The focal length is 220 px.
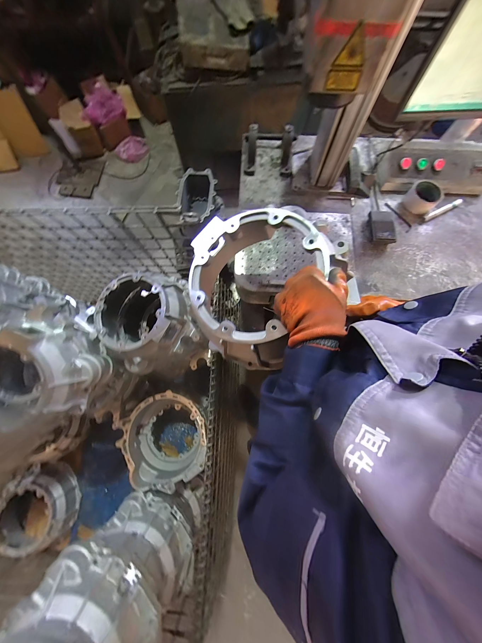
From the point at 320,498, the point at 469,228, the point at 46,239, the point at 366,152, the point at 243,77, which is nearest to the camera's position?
the point at 320,498

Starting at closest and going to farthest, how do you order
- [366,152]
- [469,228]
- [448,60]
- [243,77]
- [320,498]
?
[320,498] → [448,60] → [469,228] → [366,152] → [243,77]

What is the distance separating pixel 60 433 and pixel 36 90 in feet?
8.356

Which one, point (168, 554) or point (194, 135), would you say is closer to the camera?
point (168, 554)

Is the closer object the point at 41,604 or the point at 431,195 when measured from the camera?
the point at 41,604

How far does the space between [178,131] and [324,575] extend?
1834 millimetres

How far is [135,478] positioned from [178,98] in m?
1.788

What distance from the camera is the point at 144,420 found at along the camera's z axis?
0.952 meters

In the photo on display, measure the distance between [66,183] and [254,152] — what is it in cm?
178.1

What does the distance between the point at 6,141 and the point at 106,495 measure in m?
2.727

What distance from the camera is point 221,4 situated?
1.014 meters

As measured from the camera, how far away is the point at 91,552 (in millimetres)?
529

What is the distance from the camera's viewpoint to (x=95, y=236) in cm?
59.1

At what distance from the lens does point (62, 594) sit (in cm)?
46.3

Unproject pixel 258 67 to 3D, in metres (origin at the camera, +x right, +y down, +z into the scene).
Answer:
(0.093, -1.322, 1.123)

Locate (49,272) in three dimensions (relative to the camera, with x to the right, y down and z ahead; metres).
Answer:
(-0.754, -0.192, 0.850)

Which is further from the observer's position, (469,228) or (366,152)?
(366,152)

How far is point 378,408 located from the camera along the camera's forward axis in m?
0.159

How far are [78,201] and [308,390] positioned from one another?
2219mm

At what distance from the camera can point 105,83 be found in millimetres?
1823

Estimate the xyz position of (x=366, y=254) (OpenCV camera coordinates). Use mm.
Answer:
(376, -202, 646)

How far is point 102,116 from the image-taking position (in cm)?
177.7

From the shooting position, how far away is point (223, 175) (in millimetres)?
1648
